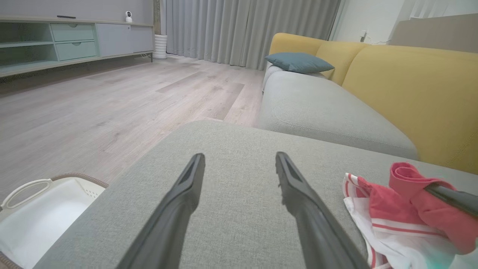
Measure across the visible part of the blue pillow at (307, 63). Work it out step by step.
Physical span ≈ 65.4 cm
Edge pixels: (265, 57), (333, 68)
Apparent span = √((333 - 265)² + (68 - 57)²) = 69 px
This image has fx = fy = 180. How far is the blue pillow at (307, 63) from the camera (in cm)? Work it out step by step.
Depth = focal length · physical span / apparent span = 180 · 65.4 / 69 = 170.6 cm
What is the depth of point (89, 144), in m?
0.90
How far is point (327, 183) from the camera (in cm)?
31.0
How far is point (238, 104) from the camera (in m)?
1.72
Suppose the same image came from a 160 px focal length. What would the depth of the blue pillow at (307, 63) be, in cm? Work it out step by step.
Depth = focal length · physical span / apparent span = 160 · 65.4 / 69 = 151.7 cm
